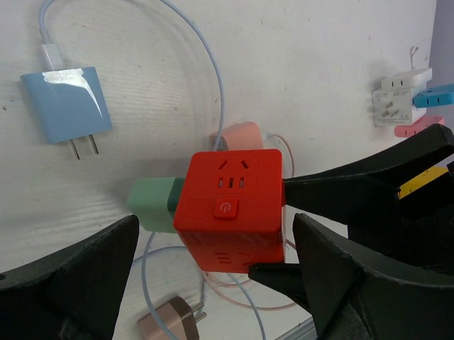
<question>Scanning the image from left to right, would you reach the green plug before or after the gripper?</question>
<answer>Before.</answer>
<question>To move the view from the green plug over to the red cube socket, should the camera pan left or right?</question>
<answer>Right.</answer>
